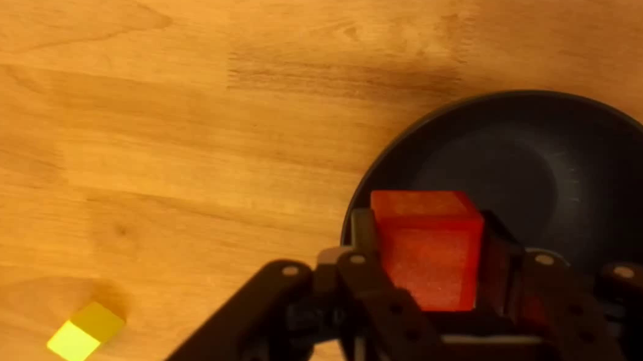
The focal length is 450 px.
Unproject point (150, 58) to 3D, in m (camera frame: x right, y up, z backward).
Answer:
(-0.102, 0.073, -0.274)

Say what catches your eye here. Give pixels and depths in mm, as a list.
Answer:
- black bowl (621, 165): 224 mm
- orange cube (427, 269): 152 mm

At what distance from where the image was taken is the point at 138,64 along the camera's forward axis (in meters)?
0.276

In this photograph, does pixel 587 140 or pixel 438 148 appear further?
pixel 438 148

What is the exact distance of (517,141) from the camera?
0.260m

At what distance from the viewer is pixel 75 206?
0.322m

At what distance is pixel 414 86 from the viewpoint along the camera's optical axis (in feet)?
0.858

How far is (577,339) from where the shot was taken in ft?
0.277

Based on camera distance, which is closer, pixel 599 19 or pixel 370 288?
pixel 370 288

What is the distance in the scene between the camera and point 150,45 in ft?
0.890

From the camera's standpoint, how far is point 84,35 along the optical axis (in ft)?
0.898

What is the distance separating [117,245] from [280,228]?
0.399 ft

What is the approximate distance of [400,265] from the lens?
15.3 centimetres

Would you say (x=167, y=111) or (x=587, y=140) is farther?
(x=167, y=111)

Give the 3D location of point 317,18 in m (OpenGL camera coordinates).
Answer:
(-0.002, 0.091, -0.253)

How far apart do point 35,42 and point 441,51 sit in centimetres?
24.1

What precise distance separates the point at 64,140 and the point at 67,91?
0.112 ft
